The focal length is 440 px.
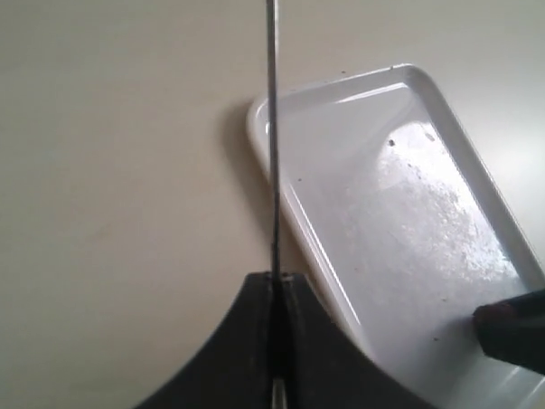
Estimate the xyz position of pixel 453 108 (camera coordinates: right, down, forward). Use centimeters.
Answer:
(15.5, -8.3, 38.2)

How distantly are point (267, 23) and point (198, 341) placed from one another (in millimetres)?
218

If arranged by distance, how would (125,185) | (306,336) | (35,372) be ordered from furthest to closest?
(125,185)
(35,372)
(306,336)

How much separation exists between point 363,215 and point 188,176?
12.1 cm

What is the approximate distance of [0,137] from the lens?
0.211 m

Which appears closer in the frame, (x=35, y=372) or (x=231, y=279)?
(x=35, y=372)

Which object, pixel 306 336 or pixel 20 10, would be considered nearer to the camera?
pixel 306 336

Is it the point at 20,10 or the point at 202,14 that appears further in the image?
the point at 202,14

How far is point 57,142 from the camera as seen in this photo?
0.729 ft

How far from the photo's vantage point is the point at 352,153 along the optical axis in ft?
1.020

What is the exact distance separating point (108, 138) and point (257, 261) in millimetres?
104

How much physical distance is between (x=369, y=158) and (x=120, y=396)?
0.213m

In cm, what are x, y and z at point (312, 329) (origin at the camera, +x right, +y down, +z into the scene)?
(0.8, 2.4, 8.7)

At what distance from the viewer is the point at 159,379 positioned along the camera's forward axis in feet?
0.690

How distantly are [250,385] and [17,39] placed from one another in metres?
0.234

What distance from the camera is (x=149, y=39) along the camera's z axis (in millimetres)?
265

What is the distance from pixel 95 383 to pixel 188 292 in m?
0.056

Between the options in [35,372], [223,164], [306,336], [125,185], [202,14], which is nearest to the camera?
[306,336]

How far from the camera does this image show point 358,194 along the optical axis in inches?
11.85

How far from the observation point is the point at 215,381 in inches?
2.78

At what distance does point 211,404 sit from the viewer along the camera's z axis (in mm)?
63

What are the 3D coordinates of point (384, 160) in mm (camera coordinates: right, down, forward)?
(82, -32, 323)

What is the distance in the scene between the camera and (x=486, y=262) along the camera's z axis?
338 mm
